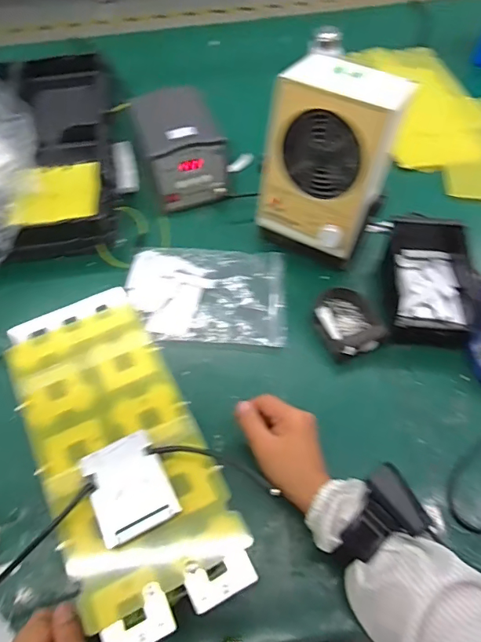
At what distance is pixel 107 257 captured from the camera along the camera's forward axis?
71.1 cm

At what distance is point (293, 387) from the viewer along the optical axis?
59.8 centimetres

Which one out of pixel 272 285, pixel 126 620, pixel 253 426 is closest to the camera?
pixel 126 620

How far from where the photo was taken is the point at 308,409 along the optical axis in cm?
58.7

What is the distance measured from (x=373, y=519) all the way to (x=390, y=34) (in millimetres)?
1138

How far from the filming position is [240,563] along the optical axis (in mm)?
362

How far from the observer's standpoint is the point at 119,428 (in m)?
0.423

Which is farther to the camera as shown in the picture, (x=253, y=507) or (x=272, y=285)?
(x=272, y=285)

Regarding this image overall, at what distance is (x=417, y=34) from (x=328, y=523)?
1154 mm

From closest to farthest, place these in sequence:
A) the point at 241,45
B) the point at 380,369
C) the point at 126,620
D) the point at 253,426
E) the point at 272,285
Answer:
the point at 126,620 → the point at 253,426 → the point at 380,369 → the point at 272,285 → the point at 241,45

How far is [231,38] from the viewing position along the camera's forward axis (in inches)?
41.70

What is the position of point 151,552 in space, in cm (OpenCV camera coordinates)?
(-7.1, 18.4, 36.6)

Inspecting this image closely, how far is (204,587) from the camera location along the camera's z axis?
35.5 centimetres

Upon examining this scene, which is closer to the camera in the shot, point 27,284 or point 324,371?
point 324,371

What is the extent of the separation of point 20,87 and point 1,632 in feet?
2.841

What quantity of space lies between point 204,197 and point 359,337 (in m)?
0.339

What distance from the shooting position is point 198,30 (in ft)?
3.463

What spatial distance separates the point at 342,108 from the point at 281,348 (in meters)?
0.300

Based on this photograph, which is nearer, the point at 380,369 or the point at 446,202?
the point at 380,369

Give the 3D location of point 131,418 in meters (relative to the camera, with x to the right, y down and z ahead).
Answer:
(-0.102, 0.091, 0.428)

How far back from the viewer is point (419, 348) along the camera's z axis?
0.615 metres

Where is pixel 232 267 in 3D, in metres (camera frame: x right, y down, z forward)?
(-0.012, -0.081, 0.698)

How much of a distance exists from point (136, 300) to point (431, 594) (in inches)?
19.24
